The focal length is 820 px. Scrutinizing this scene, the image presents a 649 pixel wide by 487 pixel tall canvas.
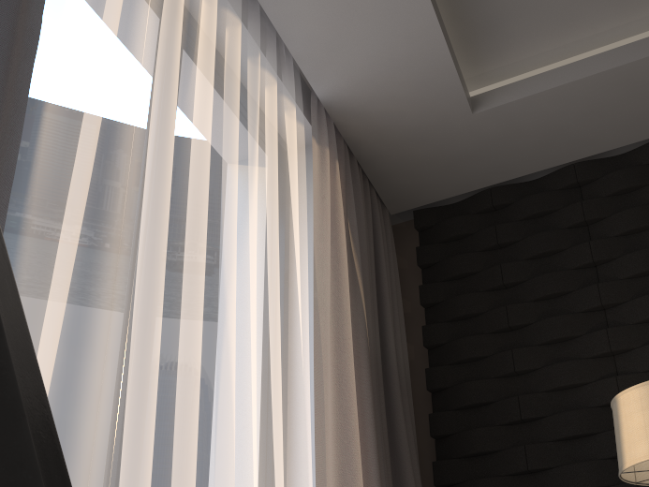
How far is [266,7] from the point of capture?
2.79 meters

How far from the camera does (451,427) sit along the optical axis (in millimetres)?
3399

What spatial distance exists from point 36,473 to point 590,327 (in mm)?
3275

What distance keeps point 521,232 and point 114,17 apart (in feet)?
7.40

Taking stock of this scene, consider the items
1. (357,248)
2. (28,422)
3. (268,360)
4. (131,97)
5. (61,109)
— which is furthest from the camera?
(357,248)

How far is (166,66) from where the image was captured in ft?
6.76

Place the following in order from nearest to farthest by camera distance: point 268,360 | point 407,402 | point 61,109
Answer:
point 61,109 → point 268,360 → point 407,402

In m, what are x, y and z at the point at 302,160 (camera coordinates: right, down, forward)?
(-0.08, -0.30, 3.01)

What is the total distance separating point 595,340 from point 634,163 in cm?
82

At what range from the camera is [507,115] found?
3.30m

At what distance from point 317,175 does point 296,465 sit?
1.11 m

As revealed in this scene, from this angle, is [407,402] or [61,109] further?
[407,402]

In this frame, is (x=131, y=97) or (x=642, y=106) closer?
(x=131, y=97)

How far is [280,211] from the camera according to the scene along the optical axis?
9.00 feet

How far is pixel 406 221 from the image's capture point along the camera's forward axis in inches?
159

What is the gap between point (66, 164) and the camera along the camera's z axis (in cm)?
162

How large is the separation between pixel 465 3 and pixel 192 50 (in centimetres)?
122

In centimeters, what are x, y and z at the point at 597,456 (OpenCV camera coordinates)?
(103, 81, 305)

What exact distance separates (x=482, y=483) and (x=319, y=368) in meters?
0.97

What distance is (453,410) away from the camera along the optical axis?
3431 mm

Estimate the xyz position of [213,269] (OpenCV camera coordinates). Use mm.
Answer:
(-281, 65, 2165)

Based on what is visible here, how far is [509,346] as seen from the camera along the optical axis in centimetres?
344

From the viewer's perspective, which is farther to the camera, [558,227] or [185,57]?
[558,227]
